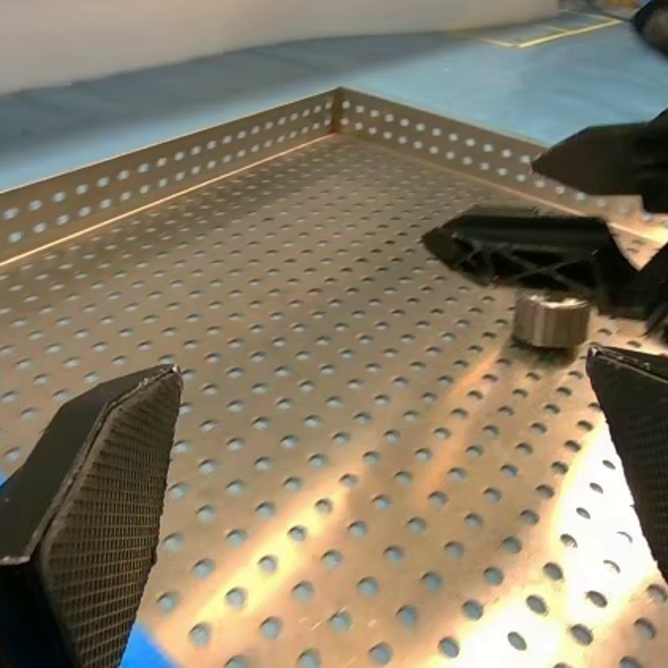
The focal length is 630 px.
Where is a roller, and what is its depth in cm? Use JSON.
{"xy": [551, 317], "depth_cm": 29.8}
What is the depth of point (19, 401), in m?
0.26
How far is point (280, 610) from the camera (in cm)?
19.0
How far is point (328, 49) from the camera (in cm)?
73.3
